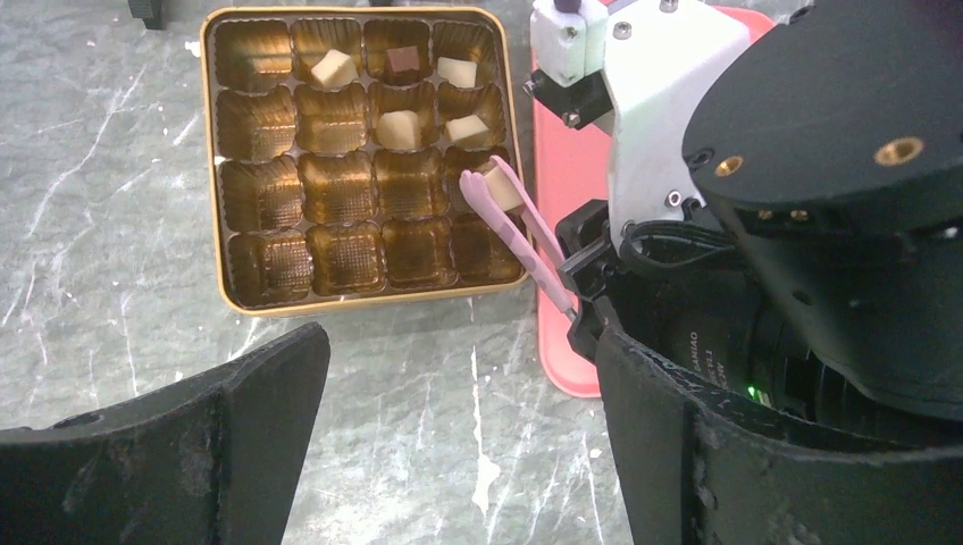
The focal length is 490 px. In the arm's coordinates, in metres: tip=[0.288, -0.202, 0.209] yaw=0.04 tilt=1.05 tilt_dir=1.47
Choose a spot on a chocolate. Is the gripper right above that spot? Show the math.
Chocolate: pixel (402, 67)
Where the gripper would land: (405, 339)
Error right in the picture: about -0.011 m
Error up in the picture: about 0.174 m
Picture right, in the arm's axes = (cos(yaw), sin(yaw)) = (cos(0.04), sin(0.04)) = (0.999, 0.040)
Picture up, in the arm's axes = (-sin(yaw), cos(yaw)) = (-0.040, 0.999)
Move = error right * picture right + error up * picture up = -0.011 * (0.999, 0.040) + 0.174 * (-0.040, 0.999) = (-0.018, 0.173) m
Goal = tip + move = (0.288, -0.202) + (-0.018, 0.173) = (0.270, -0.029) m
Distance to move = sqrt((-0.018)^2 + 0.173^2) = 0.174 m
Lined up (within 0.02 m)? 0.174 >= 0.02, so no
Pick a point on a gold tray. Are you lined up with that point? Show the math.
Gold tray: pixel (349, 229)
Where the gripper would land: (405, 339)
Error right in the picture: about -0.041 m
Error up in the picture: about 0.070 m
Picture right, in the arm's axes = (cos(yaw), sin(yaw)) = (cos(0.04), sin(0.04)) = (0.999, 0.040)
Picture up, in the arm's axes = (-sin(yaw), cos(yaw)) = (-0.040, 0.999)
Move = error right * picture right + error up * picture up = -0.041 * (0.999, 0.040) + 0.070 * (-0.040, 0.999) = (-0.044, 0.068) m
Goal = tip + move = (0.288, -0.202) + (-0.044, 0.068) = (0.244, -0.134) m
Distance to move = sqrt((-0.044)^2 + 0.068^2) = 0.081 m
Lined up (within 0.02 m)? 0.081 >= 0.02, so no
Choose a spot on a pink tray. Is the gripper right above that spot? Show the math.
Pink tray: pixel (570, 150)
Where the gripper would land: (405, 339)
Error right in the picture: about 0.118 m
Error up in the picture: about 0.142 m
Picture right, in the arm's axes = (cos(yaw), sin(yaw)) = (cos(0.04), sin(0.04)) = (0.999, 0.040)
Picture up, in the arm's axes = (-sin(yaw), cos(yaw)) = (-0.040, 0.999)
Move = error right * picture right + error up * picture up = 0.118 * (0.999, 0.040) + 0.142 * (-0.040, 0.999) = (0.112, 0.147) m
Goal = tip + move = (0.288, -0.202) + (0.112, 0.147) = (0.400, -0.055) m
Distance to move = sqrt(0.112^2 + 0.147^2) = 0.185 m
Lined up (within 0.02 m)? 0.185 >= 0.02, so no
